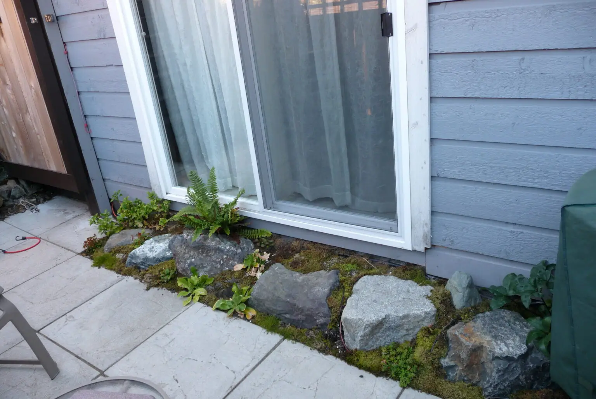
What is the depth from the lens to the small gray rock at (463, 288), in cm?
241.6
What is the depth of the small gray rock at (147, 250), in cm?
340.0
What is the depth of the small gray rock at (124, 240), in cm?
375.2
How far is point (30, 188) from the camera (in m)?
5.14
